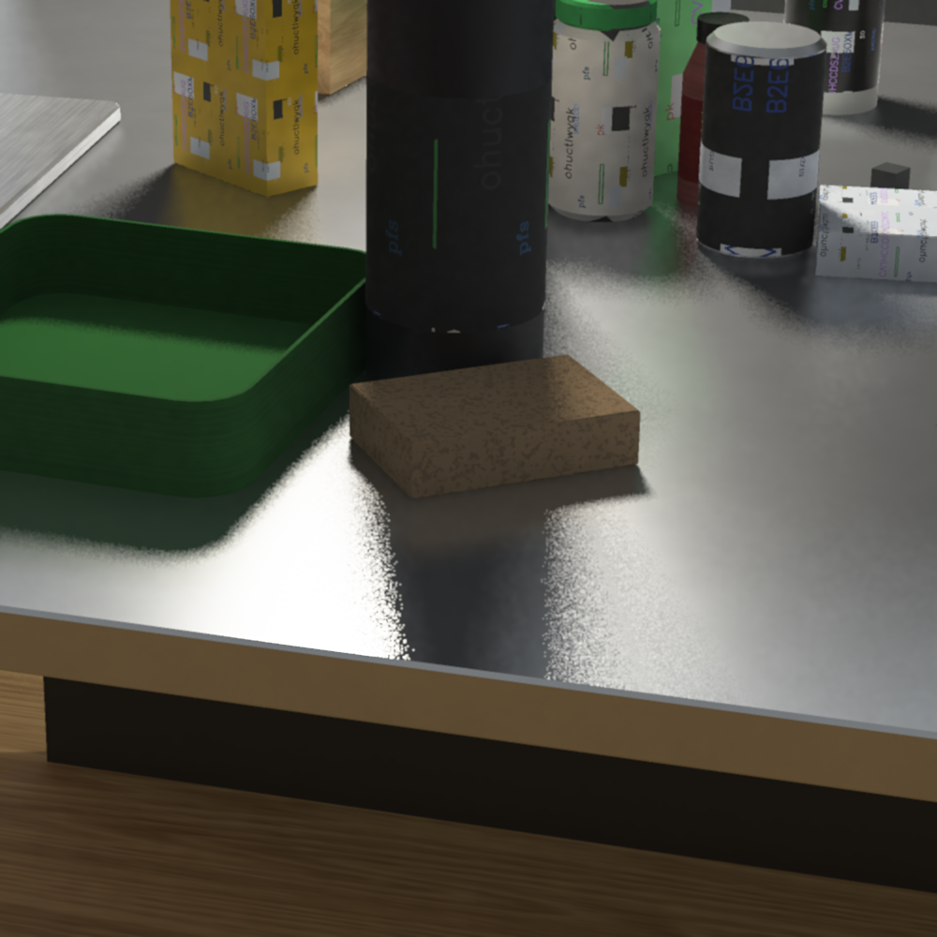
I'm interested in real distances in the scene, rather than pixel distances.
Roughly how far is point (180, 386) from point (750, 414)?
0.277 meters

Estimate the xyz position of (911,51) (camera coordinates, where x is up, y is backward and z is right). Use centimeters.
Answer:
(29.6, -199.1, 31.4)

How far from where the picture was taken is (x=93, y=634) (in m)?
1.140

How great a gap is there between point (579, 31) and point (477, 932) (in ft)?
3.041

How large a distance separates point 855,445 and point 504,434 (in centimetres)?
17.7

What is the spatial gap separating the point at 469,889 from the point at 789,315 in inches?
37.79

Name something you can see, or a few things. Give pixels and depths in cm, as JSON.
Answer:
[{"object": "can", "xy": [760, 141], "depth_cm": 152.9}, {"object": "box", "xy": [493, 425], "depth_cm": 126.3}]

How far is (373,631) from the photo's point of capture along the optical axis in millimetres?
1133

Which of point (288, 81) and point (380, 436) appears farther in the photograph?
point (288, 81)

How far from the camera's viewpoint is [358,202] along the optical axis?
5.402 feet

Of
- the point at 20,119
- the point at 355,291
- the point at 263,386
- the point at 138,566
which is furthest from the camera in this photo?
the point at 20,119

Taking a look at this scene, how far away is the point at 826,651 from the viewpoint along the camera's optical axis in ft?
3.686

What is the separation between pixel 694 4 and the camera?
5.508ft

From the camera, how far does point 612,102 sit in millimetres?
1587

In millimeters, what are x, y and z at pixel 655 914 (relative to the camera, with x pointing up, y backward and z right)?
(-365, -2296, 153)

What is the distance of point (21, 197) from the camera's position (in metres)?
1.614

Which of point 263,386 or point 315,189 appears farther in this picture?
point 315,189

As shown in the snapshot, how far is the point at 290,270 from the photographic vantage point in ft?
4.727
